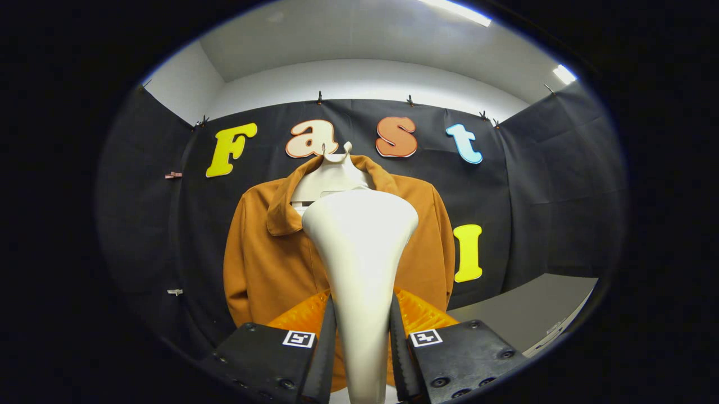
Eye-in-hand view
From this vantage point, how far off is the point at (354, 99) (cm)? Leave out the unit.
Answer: 92.4
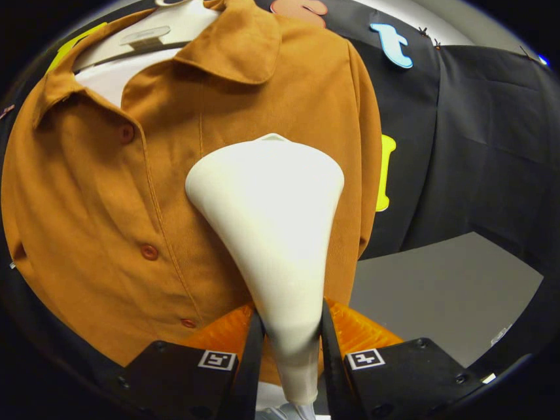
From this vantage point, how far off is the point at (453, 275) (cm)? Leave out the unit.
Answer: 29.2
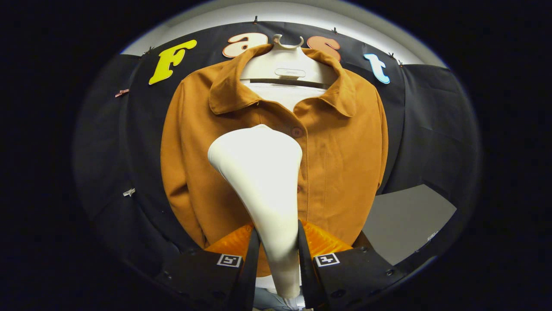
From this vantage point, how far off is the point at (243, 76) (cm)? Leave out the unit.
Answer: 17.2
